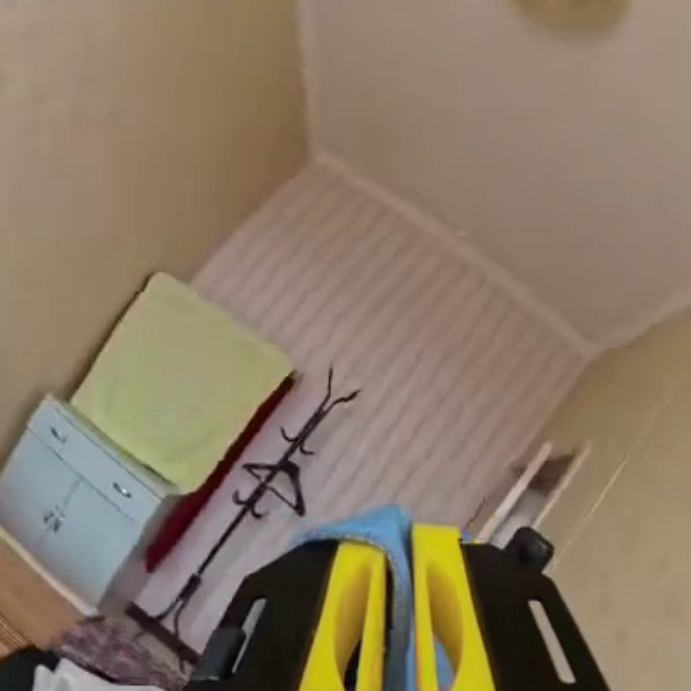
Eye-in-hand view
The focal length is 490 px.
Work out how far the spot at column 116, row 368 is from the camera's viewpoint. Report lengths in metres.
3.017 m
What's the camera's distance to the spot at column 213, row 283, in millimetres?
3638 mm
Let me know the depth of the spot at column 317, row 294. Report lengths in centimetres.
363.8 cm
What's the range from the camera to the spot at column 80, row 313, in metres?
2.774 m
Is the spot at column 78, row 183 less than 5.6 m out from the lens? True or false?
true
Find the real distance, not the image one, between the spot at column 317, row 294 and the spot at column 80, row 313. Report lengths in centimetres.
158.6 cm
